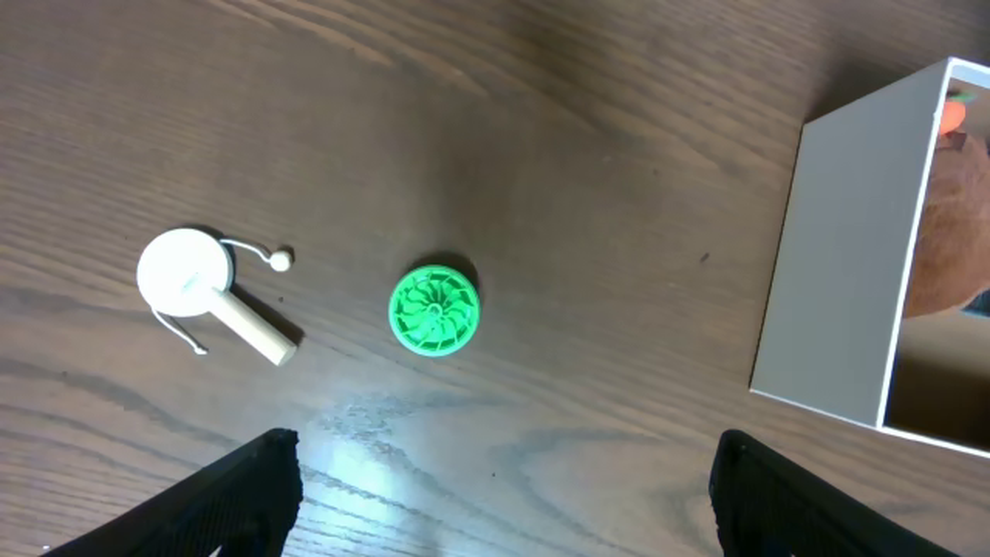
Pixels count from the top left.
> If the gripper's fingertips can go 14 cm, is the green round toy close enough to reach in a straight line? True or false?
false
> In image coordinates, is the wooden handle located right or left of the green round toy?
left
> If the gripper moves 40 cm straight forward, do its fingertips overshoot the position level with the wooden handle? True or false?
true
